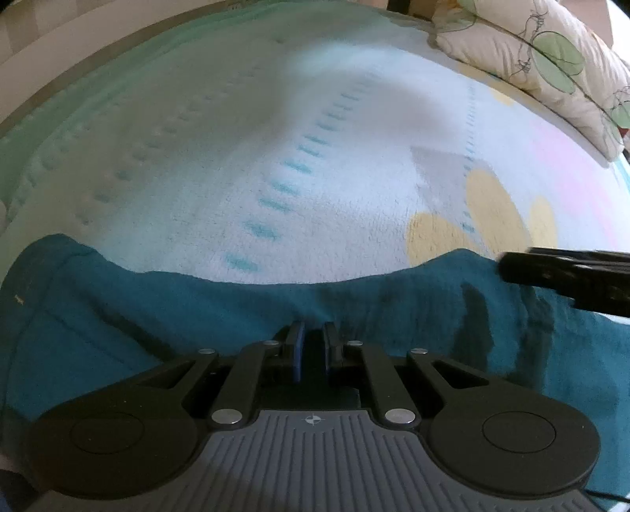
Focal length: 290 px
Between the surface at (147, 114) and the surface at (278, 301), the more distant from the lens is the surface at (147, 114).
The surface at (436, 339) and the surface at (395, 134) sit about 23 centimetres from each other.
From the viewpoint of this photo, the surface at (284, 353) is 10 centimetres away.
The estimated depth of the surface at (436, 339) from the camera is 15 centimetres.
The surface at (395, 134) sits 28 centimetres from the camera.
Out of the surface at (172, 299) and the surface at (335, 164), the one further from the camera is the surface at (335, 164).
